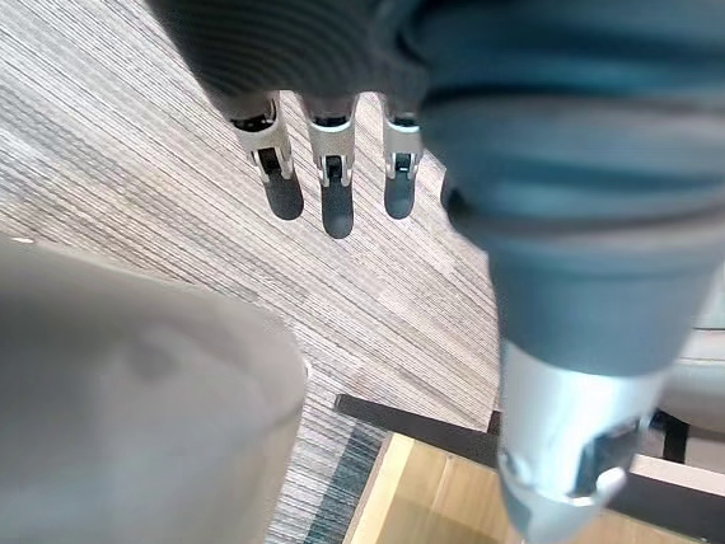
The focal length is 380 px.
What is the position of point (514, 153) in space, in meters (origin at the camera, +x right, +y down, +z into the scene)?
(0.018, -0.014, 0.047)

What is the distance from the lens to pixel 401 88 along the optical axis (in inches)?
2.62

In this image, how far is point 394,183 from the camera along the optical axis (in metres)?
0.154

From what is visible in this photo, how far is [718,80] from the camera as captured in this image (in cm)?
4.0

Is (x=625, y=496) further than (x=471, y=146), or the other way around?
(x=625, y=496)

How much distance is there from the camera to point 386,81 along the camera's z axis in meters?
0.067

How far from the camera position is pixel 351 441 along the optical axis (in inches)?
18.70

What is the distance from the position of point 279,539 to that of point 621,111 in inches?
19.34

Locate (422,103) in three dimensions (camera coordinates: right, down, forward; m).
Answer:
(0.009, -0.024, 0.057)

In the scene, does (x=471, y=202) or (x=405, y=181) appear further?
(x=405, y=181)

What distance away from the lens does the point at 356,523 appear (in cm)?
36.3

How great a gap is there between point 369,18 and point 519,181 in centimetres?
3.0

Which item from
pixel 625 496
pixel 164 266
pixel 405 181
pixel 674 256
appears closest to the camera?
pixel 674 256

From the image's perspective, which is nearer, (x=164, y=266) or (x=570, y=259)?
(x=570, y=259)

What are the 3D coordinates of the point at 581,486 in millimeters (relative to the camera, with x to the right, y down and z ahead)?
(33, 32, 57)

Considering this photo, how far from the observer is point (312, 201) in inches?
19.35

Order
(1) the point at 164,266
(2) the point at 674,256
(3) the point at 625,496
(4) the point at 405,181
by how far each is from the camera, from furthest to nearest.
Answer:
(1) the point at 164,266 → (3) the point at 625,496 → (4) the point at 405,181 → (2) the point at 674,256

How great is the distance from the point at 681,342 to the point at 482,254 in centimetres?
62.3

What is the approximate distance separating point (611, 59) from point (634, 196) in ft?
0.048

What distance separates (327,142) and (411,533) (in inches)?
15.63

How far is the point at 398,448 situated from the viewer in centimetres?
39.1

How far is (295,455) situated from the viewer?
16.93 inches

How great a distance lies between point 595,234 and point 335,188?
0.385 ft
